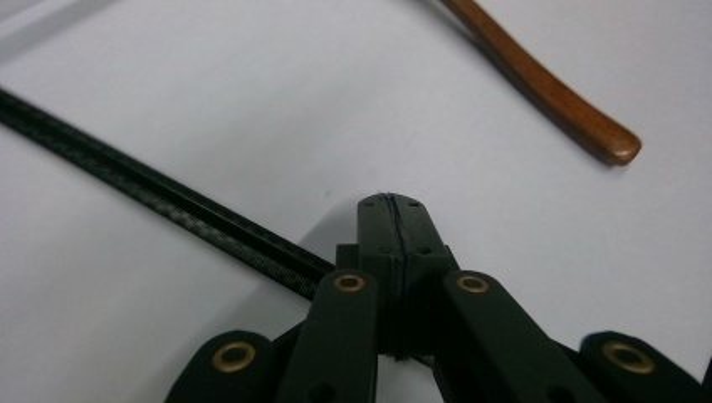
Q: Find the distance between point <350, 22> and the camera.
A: 14.7 centimeters.
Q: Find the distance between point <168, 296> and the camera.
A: 10.5 centimeters.
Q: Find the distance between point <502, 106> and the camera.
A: 14.3 centimeters.
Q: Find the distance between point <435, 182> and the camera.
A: 12.9 centimeters.
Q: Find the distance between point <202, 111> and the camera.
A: 12.5 centimeters.
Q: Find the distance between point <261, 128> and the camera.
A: 12.6 centimeters.
